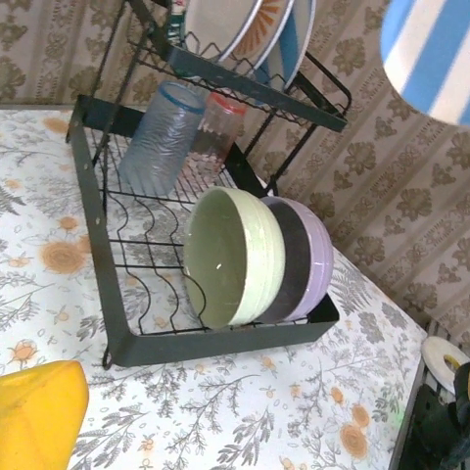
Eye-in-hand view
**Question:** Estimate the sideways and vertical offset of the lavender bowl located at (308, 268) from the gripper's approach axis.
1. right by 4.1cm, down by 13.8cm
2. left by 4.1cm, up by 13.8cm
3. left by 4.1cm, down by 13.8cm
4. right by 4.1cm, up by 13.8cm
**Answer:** 1

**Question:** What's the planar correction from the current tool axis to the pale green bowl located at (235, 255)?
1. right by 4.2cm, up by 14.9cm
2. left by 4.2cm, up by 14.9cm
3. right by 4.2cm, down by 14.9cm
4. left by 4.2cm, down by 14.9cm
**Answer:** 4

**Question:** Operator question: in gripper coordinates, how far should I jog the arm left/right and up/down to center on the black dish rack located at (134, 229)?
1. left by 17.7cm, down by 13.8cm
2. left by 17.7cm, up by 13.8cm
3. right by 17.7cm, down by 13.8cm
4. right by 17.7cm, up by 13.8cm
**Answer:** 1

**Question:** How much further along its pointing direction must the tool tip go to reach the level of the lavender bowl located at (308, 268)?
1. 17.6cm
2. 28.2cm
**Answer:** 2

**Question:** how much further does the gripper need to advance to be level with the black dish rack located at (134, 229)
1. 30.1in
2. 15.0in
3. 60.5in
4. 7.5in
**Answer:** 2

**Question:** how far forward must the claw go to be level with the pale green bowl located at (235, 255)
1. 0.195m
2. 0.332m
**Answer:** 2

